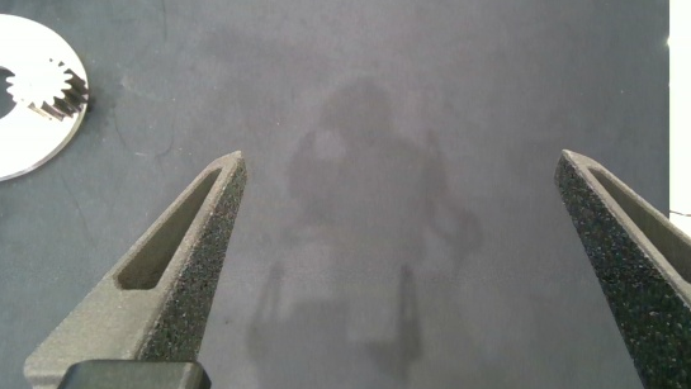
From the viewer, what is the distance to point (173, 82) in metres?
0.346

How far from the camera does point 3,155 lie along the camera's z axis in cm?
31.5

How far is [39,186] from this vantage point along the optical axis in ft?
1.045

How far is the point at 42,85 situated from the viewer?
0.302 metres

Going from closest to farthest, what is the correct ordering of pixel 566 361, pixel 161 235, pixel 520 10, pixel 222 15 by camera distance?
pixel 161 235 → pixel 566 361 → pixel 222 15 → pixel 520 10

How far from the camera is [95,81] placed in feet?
1.113

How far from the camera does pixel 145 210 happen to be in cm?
32.2

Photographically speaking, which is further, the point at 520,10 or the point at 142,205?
the point at 520,10

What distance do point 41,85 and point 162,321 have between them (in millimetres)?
310

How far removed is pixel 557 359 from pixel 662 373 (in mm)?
294

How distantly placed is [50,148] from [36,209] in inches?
1.84

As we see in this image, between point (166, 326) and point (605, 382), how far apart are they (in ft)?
1.237

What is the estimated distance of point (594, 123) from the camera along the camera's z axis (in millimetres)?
378

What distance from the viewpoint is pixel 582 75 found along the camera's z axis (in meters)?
0.388

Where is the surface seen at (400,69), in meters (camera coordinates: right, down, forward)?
(0.050, -0.114, 0.369)

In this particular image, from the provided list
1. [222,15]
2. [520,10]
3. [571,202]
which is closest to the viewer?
[571,202]

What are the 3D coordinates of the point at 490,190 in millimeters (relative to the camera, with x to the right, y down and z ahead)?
(126, -3, 354)

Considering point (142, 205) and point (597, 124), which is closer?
point (142, 205)

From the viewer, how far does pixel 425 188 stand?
13.74 inches

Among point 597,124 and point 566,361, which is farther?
point 597,124

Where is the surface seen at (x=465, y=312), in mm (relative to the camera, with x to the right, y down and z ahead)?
(97, 95, 331)

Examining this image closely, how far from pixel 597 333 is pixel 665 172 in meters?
0.169

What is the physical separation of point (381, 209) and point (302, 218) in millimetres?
65
